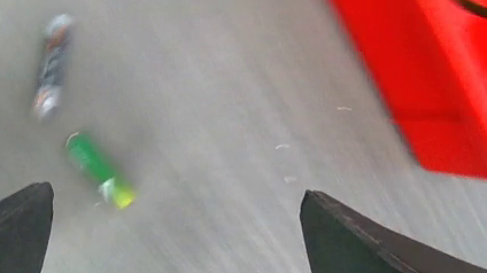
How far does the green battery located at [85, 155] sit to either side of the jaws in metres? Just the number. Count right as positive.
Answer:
-0.044
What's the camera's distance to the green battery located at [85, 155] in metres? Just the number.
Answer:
0.214
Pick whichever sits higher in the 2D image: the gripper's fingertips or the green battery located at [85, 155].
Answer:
the green battery located at [85, 155]
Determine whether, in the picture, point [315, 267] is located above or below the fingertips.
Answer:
below
